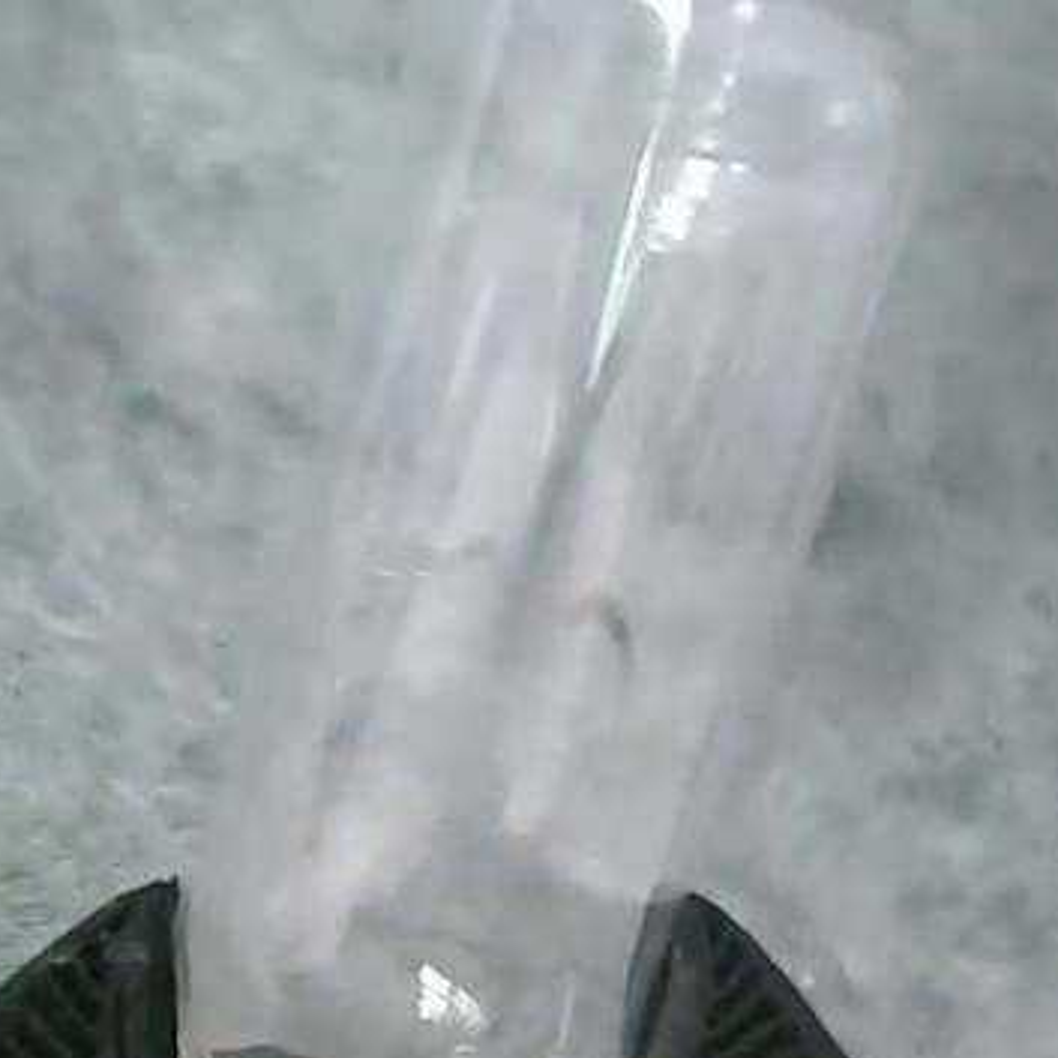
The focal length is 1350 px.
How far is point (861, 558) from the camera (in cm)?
16.8
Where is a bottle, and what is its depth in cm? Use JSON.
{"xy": [579, 478], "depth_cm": 14.5}
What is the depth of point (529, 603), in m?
0.150
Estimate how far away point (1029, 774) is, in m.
0.184
